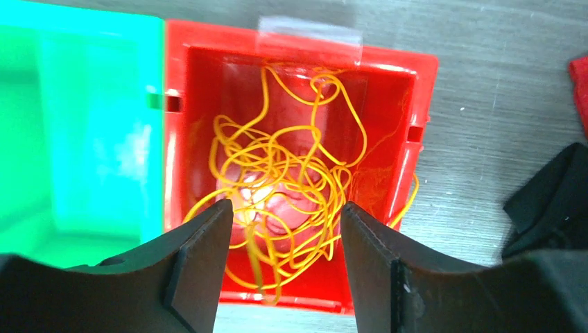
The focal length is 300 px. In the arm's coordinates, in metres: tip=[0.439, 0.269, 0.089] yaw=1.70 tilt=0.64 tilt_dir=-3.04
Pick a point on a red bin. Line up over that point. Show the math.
Red bin: pixel (215, 55)
Going straight down, the gripper lands at: (284, 178)
Offset right in the image ≈ -0.033 m
Offset up in the image ≈ 0.073 m
Image right, in the arm's axes = (cos(yaw), sin(yaw)) = (cos(1.70), sin(1.70)) = (-0.129, 0.992)
Image up, in the arm's axes = (-sin(yaw), cos(yaw)) = (-0.992, -0.129)
Move = offset right · image right + offset up · image up = -0.033 · (-0.129, 0.992) + 0.073 · (-0.992, -0.129) = (-0.068, -0.042) m
Target = tip + move = (0.439, 0.269) + (-0.068, -0.042) = (0.371, 0.227) m
Length of the move = √((-0.068)² + (-0.042)²) = 0.080 m
Lined up before moving (within 0.02 m)? 0.080 ≥ 0.02, so no
